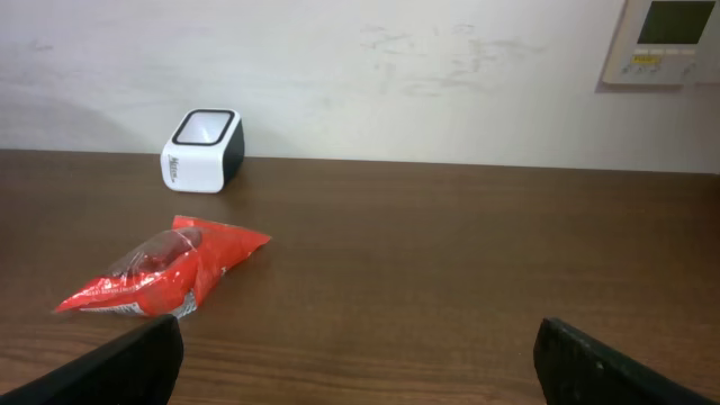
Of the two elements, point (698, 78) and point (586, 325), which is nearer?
point (586, 325)

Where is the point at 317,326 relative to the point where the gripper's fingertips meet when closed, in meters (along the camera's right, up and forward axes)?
(-0.033, -0.073, 0.219)

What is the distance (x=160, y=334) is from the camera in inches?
3.34

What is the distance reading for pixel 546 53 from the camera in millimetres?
526

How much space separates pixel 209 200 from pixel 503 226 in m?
0.393

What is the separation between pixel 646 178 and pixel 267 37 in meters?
0.639

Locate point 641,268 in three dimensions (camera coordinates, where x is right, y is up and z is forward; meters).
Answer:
(0.305, -0.072, 0.387)

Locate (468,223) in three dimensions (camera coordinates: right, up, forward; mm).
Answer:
(141, -28, 461)

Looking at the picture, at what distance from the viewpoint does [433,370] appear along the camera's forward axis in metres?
0.278

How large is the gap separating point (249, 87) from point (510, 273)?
470mm

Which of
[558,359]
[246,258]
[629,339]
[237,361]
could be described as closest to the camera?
[558,359]

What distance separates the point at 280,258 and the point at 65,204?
33.3cm

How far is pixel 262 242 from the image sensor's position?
39.7 cm

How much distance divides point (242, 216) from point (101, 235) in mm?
162

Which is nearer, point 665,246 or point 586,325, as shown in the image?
point 586,325

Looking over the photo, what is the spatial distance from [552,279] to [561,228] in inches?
4.31

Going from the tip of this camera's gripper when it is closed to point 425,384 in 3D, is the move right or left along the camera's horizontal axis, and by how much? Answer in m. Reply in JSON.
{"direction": "right", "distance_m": 0.051}

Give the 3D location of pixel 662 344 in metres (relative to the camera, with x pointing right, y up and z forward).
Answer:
(0.254, -0.120, 0.300)

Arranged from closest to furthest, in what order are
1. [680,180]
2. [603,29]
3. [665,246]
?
[665,246] → [603,29] → [680,180]

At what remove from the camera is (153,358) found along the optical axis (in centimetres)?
8.2

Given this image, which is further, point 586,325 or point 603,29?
point 603,29

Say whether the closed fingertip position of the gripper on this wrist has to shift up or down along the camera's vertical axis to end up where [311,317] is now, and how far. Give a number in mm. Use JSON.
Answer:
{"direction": "down", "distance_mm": 68}

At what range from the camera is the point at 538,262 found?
15.52 inches

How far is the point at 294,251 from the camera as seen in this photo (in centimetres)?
40.7

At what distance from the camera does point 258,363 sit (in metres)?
0.281

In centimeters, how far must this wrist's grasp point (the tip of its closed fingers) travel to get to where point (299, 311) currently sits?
24.9

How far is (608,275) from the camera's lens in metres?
0.377
